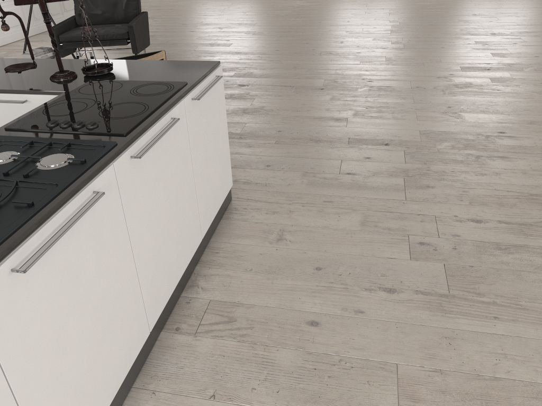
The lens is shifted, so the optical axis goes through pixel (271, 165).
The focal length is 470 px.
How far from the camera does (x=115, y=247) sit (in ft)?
5.16

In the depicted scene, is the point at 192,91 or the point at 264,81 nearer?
the point at 192,91

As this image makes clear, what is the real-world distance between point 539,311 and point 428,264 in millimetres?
503

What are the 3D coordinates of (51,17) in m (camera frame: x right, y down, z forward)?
(-2.81, -1.90, 5.99)

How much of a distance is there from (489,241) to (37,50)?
5132 millimetres

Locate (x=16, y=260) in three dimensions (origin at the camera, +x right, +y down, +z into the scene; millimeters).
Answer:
(-612, 229, 1123)

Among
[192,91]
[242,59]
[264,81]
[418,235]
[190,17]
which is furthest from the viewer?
[190,17]

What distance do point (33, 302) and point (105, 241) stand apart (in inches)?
13.5

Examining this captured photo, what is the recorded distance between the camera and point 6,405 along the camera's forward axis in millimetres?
1118

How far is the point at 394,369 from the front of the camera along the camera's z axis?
180 centimetres

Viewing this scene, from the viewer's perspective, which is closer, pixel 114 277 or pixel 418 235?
pixel 114 277

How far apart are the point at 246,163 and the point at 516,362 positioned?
211 cm

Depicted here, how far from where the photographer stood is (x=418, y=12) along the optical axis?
854 centimetres

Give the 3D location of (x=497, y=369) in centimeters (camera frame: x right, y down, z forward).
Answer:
(86, 78, 178)

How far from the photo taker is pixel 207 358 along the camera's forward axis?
6.17 ft

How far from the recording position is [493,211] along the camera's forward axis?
8.94 feet

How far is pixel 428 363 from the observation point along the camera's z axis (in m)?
1.81

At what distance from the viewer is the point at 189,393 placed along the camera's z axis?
68.5 inches

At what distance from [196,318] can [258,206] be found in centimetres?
95

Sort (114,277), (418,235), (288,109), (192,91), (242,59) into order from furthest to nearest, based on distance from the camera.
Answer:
(242,59) → (288,109) → (418,235) → (192,91) → (114,277)

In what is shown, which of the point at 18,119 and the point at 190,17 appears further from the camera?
the point at 190,17

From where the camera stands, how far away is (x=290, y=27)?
25.7 feet

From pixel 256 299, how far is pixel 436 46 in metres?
5.18
